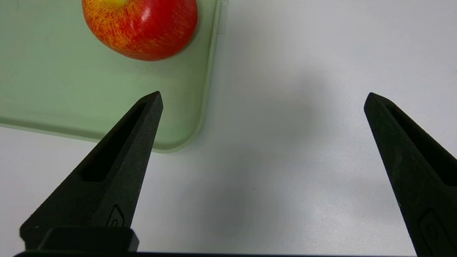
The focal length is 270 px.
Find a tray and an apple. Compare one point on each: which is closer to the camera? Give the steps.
Tray: pixel (59, 87), depth ≈ 25.9 cm
Apple: pixel (139, 4), depth ≈ 17.0 cm
Depths: 17.0 < 25.9
Closer to the camera: apple
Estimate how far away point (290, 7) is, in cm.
22.7
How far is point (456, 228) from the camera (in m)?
0.064
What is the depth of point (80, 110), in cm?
25.2
